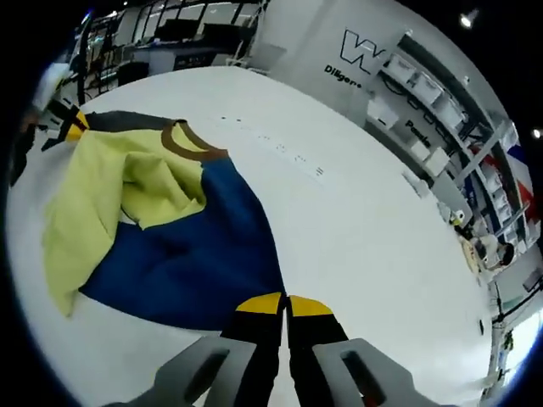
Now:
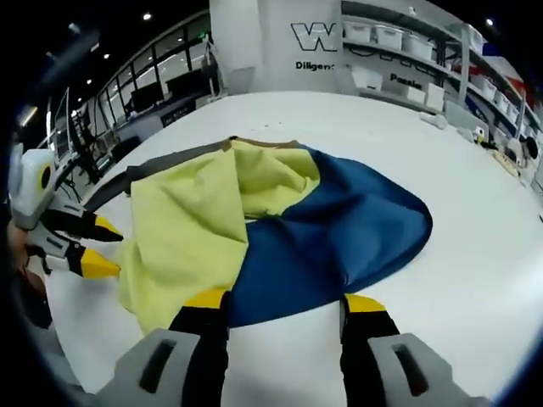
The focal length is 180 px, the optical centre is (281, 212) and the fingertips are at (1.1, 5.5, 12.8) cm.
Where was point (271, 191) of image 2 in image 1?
[160, 200]
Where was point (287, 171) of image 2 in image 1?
[172, 188]
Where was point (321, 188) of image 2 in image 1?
[198, 216]
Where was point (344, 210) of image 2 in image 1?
[190, 252]
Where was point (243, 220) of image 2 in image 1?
[115, 219]
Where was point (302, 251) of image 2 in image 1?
[142, 270]
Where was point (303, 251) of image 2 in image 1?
[143, 270]
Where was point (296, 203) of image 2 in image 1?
[161, 224]
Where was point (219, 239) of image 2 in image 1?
[98, 225]
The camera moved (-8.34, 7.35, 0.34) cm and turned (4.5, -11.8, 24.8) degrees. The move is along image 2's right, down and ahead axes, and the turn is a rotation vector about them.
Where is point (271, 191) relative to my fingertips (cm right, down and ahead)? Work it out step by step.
Same point in image 1: (160, 200)
Lens distortion: too large to triangulate
Estimated depth ≈ 18.3 cm
Right of the camera = (x - centre x) · depth / focal length = (271 - 281) · 18.3 / 180 = -1.0 cm
Down from the camera = (y - centre y) · depth / focal length = (191 - 212) · 18.3 / 180 = -2.1 cm
Offset = (right, down, depth) - fingertips = (-1.0, -2.1, 18.3) - (1.1, 5.5, 12.8) = (-2.1, -7.6, 5.5) cm
Would the fingertips close on that exact spot? no
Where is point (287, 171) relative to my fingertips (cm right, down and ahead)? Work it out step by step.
Same point in image 1: (172, 188)
Lens distortion: too large to triangulate
Estimated depth ≈ 18.1 cm
Right of the camera = (x - centre x) · depth / focal length = (287 - 281) · 18.1 / 180 = 0.6 cm
Down from the camera = (y - centre y) · depth / focal length = (171 - 212) · 18.1 / 180 = -4.1 cm
Offset = (right, down, depth) - fingertips = (0.6, -4.1, 18.1) - (1.1, 5.5, 12.8) = (-0.5, -9.6, 5.3) cm
Would the fingertips close on that exact spot? no
